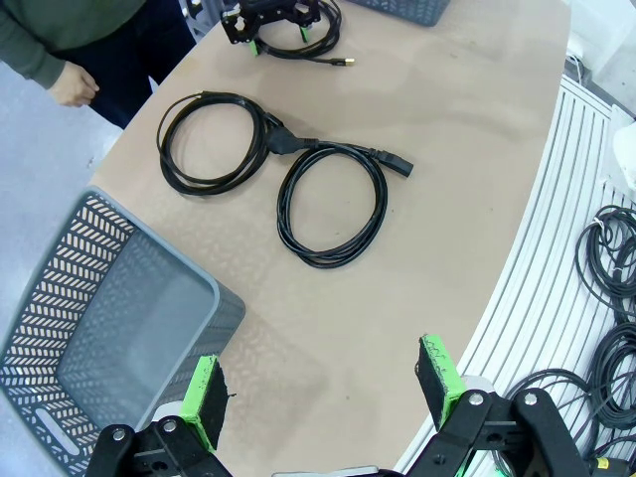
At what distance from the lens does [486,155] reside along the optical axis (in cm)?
45.5

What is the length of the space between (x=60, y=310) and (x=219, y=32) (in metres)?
0.523

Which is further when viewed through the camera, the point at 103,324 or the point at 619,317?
the point at 619,317

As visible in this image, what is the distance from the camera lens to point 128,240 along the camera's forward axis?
460 millimetres

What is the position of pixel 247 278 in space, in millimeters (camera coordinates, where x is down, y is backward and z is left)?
(44, -440, 86)

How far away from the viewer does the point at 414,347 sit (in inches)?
15.91

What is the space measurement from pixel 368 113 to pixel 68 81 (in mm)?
600

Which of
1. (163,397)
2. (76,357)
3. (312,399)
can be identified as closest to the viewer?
(163,397)

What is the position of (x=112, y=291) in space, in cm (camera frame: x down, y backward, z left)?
(6.8, -44.6, 28.7)

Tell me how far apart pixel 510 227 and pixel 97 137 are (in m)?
1.869

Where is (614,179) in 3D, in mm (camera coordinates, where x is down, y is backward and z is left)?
(-136, -567, -633)

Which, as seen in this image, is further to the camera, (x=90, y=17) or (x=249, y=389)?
(x=90, y=17)

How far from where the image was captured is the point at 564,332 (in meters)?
0.523

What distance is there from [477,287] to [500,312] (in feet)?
0.600

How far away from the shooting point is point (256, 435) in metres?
0.392

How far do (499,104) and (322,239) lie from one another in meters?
0.344

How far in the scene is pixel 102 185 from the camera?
493 mm

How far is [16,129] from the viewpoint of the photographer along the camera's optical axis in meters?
1.647

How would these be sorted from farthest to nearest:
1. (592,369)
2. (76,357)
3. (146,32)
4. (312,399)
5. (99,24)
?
(146,32) > (99,24) > (592,369) > (76,357) > (312,399)

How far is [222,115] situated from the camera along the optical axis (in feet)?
1.646

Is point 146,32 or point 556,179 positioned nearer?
point 556,179

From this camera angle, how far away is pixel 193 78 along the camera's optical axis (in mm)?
526

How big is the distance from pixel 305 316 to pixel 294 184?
0.170 meters
